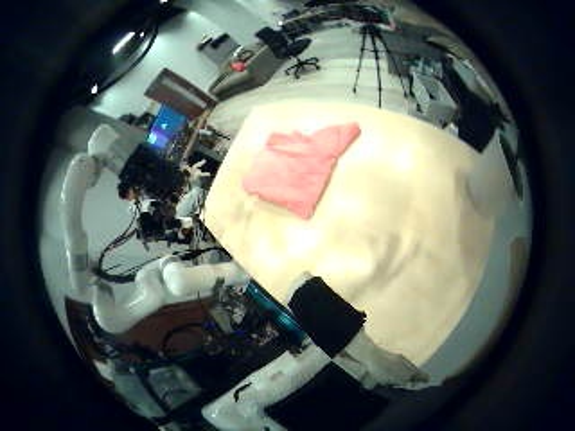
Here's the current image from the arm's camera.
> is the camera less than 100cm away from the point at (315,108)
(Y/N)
Y
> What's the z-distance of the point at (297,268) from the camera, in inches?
around 15.8in
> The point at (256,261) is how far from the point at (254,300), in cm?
around 19.9cm
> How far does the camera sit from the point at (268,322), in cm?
around 45.5cm
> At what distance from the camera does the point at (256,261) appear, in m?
around 0.486m
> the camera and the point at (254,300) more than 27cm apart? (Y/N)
Y
